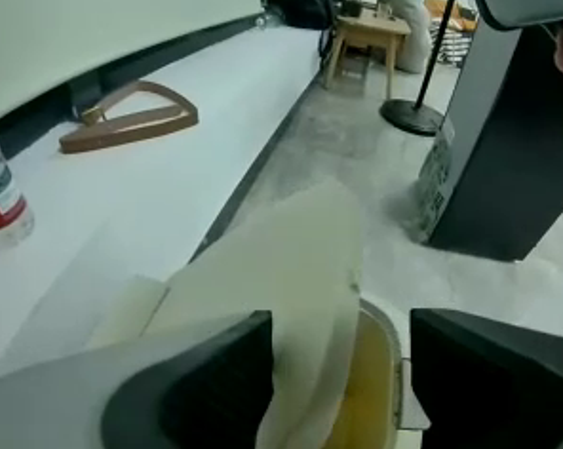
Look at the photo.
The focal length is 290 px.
Going straight from the wooden triangle at column 128, row 118 to pixel column 97, row 155 covers 9 centimeters.
Going straight from pixel column 310, row 40 to pixel column 109, row 183 covers 123 centimeters.
Going straight from pixel column 444, row 195 to pixel column 392, row 118 covers 85 centimeters.
Going straight from pixel column 421, row 208 to pixel column 447, row 223 covers 19 centimeters.
Relative to the camera, the wooden triangle at column 128, row 118 sits at a depth of 51 centimeters.
